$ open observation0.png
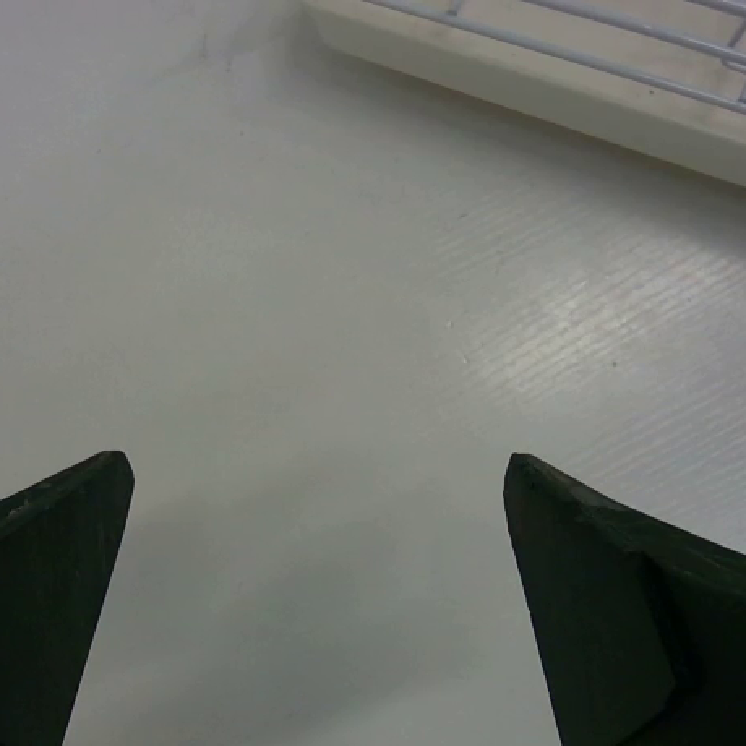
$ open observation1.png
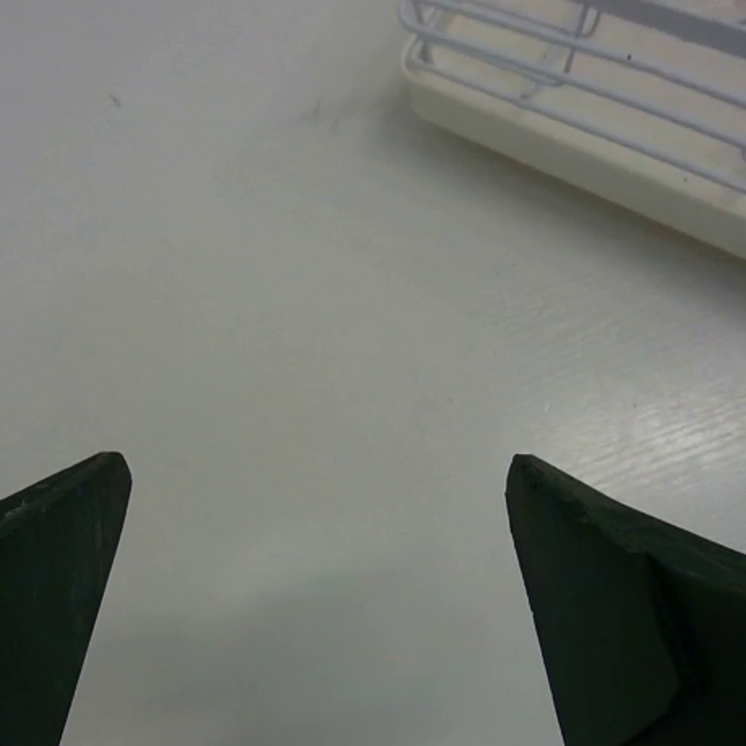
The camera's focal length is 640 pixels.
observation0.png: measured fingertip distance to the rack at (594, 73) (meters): 0.194
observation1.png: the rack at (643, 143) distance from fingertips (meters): 0.236
